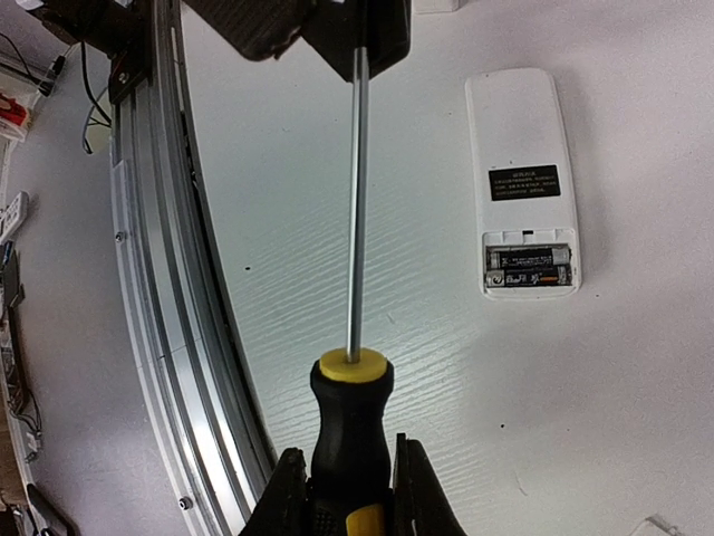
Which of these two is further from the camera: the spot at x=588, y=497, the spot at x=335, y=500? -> spot at x=588, y=497
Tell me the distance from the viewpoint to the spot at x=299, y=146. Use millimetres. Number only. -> 262
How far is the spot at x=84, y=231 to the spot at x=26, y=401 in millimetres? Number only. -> 306
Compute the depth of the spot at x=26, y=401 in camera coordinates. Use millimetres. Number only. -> 408
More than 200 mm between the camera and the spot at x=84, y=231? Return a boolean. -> True
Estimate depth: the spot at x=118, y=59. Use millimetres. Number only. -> 362
